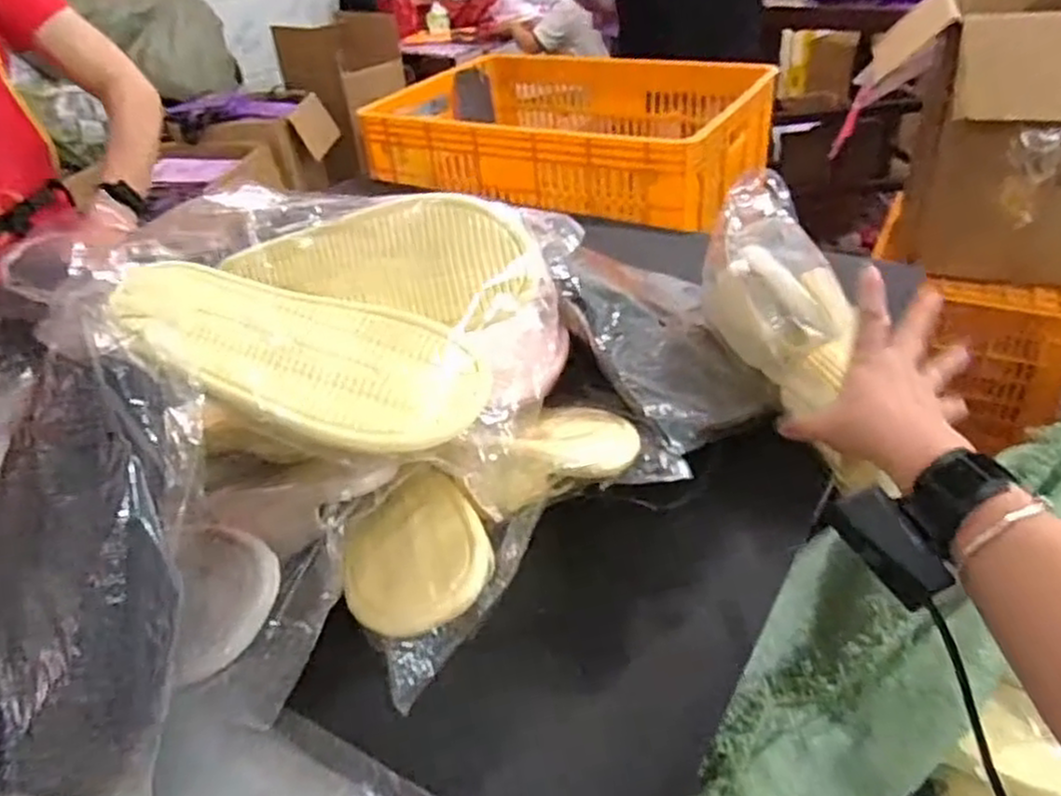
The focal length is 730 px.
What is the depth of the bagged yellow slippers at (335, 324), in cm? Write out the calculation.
Opposite edges: (122, 327), (523, 221)
True size: about 29.4 cm
Size in pixels = sqrt((523 - 122)^2 + (327 - 221)^2) = 415 px
Distance from the camera = focal length * true size / size in pixels = 730 * 29.4 / 415 = 51.7 cm
